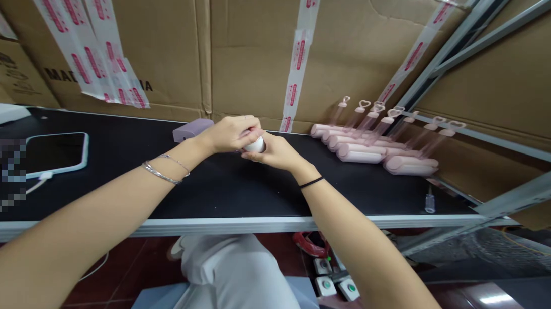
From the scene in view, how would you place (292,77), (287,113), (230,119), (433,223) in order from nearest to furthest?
(230,119) → (433,223) → (292,77) → (287,113)

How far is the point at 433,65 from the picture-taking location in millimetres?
435

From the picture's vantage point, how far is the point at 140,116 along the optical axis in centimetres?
45.7

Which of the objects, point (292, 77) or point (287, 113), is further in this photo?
point (287, 113)

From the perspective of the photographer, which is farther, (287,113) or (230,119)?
(287,113)

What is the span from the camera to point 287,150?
27.0 cm

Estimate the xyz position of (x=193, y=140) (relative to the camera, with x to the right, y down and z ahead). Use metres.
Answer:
(-0.124, -0.028, 0.237)

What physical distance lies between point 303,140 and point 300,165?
0.940 ft

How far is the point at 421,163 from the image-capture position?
42.3 cm

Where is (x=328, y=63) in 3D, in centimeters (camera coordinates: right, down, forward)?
(14.7, -33.3, 41.6)

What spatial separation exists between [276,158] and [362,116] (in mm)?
372

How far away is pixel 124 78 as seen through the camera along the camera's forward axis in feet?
1.262

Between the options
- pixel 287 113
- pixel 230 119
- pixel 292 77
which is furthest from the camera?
pixel 287 113

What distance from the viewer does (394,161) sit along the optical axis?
42.7 cm

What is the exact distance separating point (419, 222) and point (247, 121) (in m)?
0.424

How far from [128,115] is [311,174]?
22.04 inches

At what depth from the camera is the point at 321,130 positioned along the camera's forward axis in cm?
52.3

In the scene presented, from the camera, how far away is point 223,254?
37.7 centimetres

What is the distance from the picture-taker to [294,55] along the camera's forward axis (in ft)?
1.281

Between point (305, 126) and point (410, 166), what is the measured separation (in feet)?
1.060

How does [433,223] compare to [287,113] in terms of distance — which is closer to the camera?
[433,223]

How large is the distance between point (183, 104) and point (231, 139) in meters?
0.342

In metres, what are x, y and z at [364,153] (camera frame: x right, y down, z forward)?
(0.236, -0.006, 0.427)
